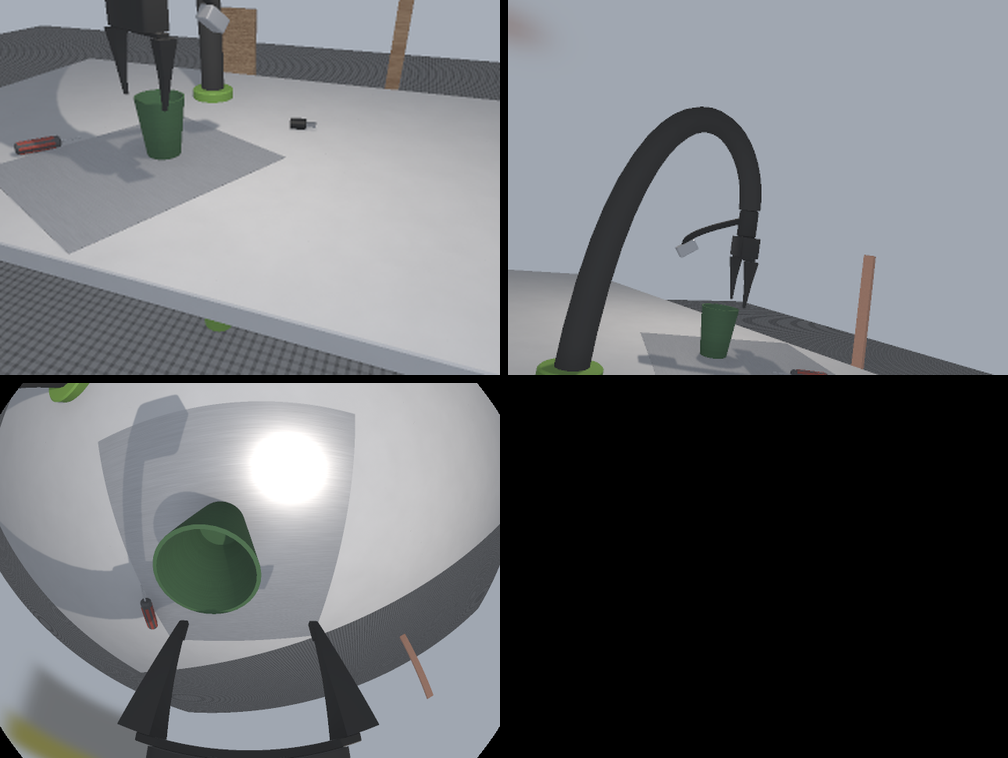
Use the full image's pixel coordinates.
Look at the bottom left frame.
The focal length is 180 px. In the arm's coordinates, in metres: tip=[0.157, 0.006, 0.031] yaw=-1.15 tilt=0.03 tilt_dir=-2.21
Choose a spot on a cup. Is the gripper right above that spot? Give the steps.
Cup: pixel (208, 561)
Spot straight below the gripper: (247, 556)
Offset right in the picture ≈ -0.041 m
Offset up in the picture ≈ 0.016 m (measured in the arm's xy plane; from this camera angle, the point appears below the landing spot)
Picture right, in the arm's axes = (cos(yaw), sin(yaw)) = (cos(-1.15), sin(-1.15)) = (0.408, -0.913)
Picture up, in the arm's axes = (-sin(yaw), cos(yaw)) = (0.913, 0.408)
Move = offset right · picture right + offset up · picture up = -0.041 · (0.408, -0.913) + 0.016 · (0.913, 0.408) = (-0.002, 0.044) m
New position = tip + move = (0.157, 0.006) + (-0.002, 0.044) = (0.155, 0.050) m
Length of the move = √((-0.002)² + 0.044²) = 0.044 m
Lined up (within 0.02 m)? 0.044 ≥ 0.02, so no
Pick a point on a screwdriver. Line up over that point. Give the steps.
Screwdriver: pixel (148, 612)
Spot straight below the gripper: (247, 556)
Offset right in the picture ≈ -0.162 m
Offset up in the picture ≈ -0.093 m
Picture right, in the arm's axes = (cos(yaw), sin(yaw)) = (cos(-1.15), sin(-1.15)) = (0.408, -0.913)
Picture up, in the arm's axes = (-sin(yaw), cos(yaw)) = (0.913, 0.408)
Move = offset right · picture right + offset up · picture up = -0.162 · (0.408, -0.913) + (-0.093) · (0.913, 0.408) = (-0.151, 0.110) m
New position = tip + move = (0.157, 0.006) + (-0.151, 0.110) = (0.006, 0.116) m
Length of the move = √((-0.151)² + 0.110²) = 0.187 m
Lined up before the move (within 0.02 m)? 0.187 ≥ 0.02, so no
